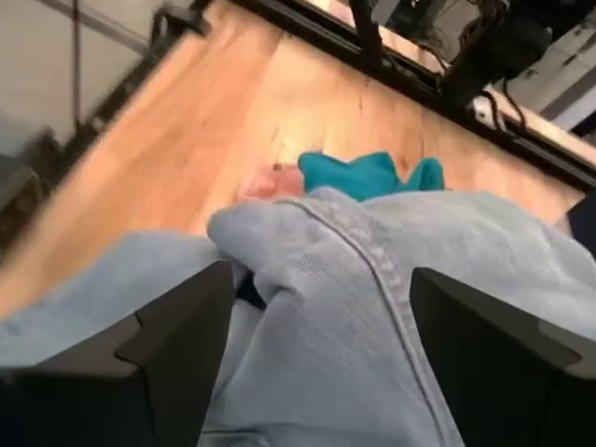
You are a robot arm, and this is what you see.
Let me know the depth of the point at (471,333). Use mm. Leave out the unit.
80
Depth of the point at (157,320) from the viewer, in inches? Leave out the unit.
3
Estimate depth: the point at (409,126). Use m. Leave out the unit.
0.55
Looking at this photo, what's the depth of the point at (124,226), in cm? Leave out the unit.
29
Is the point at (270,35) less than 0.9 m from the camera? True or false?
True
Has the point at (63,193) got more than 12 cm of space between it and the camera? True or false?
True
